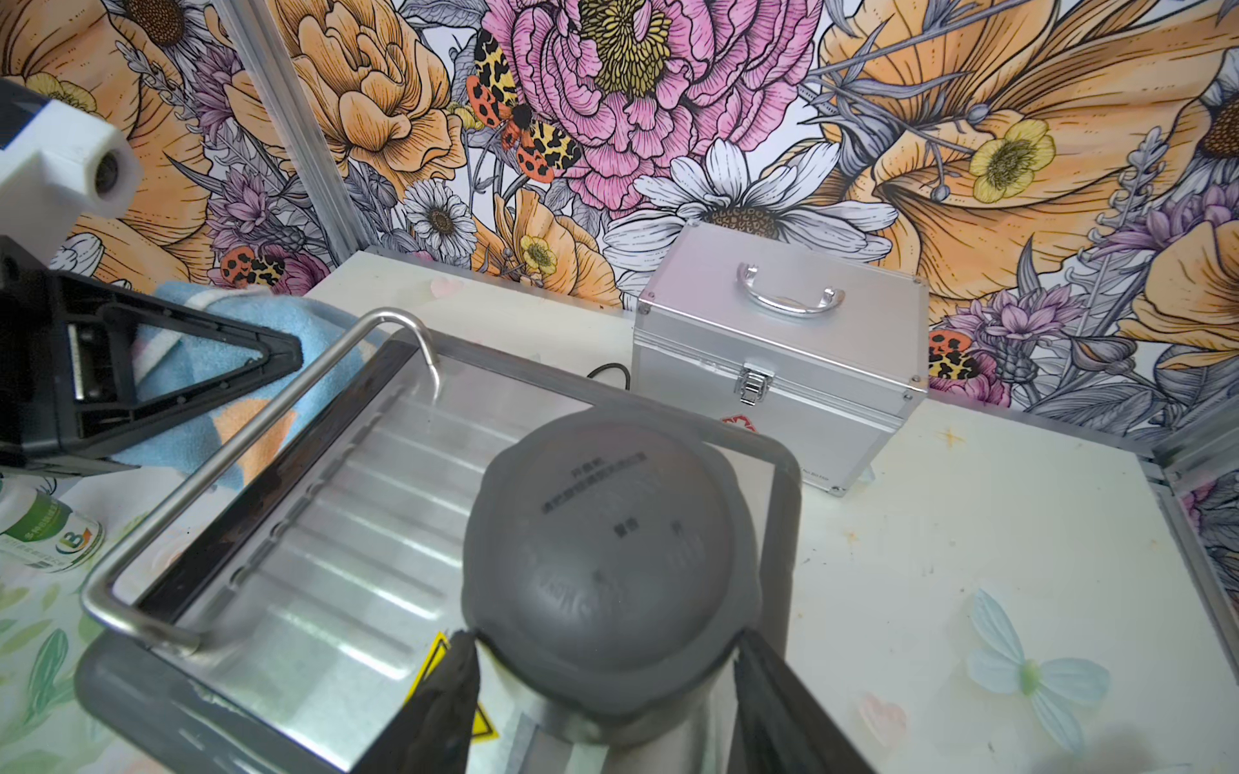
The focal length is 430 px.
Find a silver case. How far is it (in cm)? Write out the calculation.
Location: (841, 364)
Opposite edges: (657, 271), (913, 408)
Size in pixels = √((913 − 657)² + (408 − 271)²) = 290 px
Actual size ≈ 25.7 cm
Depth = focal length × actual size / size in pixels = 430 × 25.7 / 290 = 38.1 cm
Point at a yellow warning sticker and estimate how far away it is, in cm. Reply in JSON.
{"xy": [488, 732], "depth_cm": 12.2}
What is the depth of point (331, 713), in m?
0.12
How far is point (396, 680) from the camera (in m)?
0.13
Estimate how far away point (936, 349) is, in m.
0.55
